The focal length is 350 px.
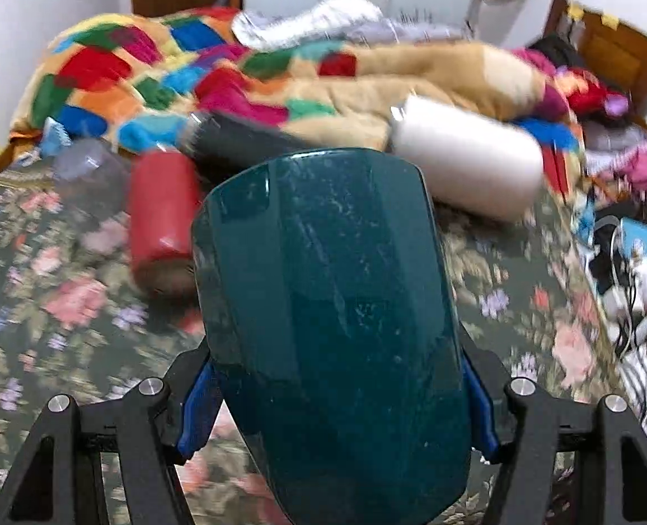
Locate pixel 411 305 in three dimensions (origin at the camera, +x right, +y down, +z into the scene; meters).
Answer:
(0.020, 0.010, 0.076)

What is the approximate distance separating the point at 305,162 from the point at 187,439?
71 mm

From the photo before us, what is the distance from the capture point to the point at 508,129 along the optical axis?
250 millimetres

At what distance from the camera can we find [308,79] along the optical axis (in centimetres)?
63.9

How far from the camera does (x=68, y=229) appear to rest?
268 millimetres

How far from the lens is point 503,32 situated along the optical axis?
1488 mm

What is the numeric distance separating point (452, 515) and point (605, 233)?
61.5 cm

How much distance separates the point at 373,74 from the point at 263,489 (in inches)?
27.66

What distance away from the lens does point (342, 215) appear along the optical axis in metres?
0.073

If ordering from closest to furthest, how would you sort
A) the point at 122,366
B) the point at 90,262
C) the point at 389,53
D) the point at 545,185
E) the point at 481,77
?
the point at 122,366
the point at 90,262
the point at 545,185
the point at 481,77
the point at 389,53

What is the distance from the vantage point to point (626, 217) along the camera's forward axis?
0.547 metres

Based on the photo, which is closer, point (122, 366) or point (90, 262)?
point (122, 366)

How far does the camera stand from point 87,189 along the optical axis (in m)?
0.214

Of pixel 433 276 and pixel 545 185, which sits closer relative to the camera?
pixel 433 276

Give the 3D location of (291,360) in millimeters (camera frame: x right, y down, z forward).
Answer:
(-7, 22, 73)

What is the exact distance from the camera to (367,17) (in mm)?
746

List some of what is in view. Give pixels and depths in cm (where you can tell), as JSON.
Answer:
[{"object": "patchwork blanket", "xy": [225, 76], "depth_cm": 56.2}, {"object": "white bottle", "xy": [472, 160], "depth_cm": 24.8}, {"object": "black flask", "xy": [237, 143], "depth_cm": 25.4}, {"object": "red cup", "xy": [164, 216], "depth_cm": 20.6}, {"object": "floral bedcover", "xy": [29, 295]}, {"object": "dark teal cup", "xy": [332, 334], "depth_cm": 7.2}]

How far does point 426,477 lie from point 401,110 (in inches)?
10.48
